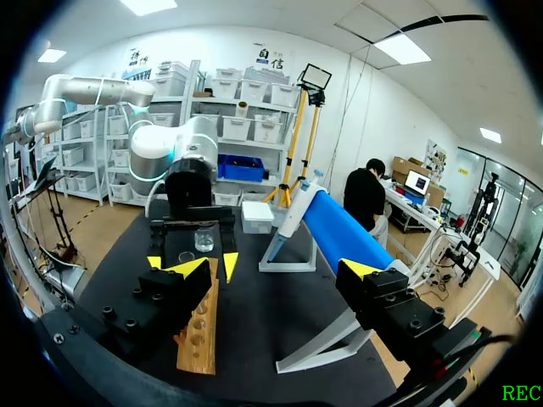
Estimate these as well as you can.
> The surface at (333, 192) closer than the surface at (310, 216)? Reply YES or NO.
NO
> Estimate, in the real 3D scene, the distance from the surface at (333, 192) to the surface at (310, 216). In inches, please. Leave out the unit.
102.7
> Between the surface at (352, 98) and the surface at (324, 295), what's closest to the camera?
surface at (324, 295)
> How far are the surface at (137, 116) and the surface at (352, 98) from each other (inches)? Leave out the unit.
108.2
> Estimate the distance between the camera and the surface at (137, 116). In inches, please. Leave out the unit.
15.5
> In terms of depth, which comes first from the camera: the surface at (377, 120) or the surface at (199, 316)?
surface at (199, 316)
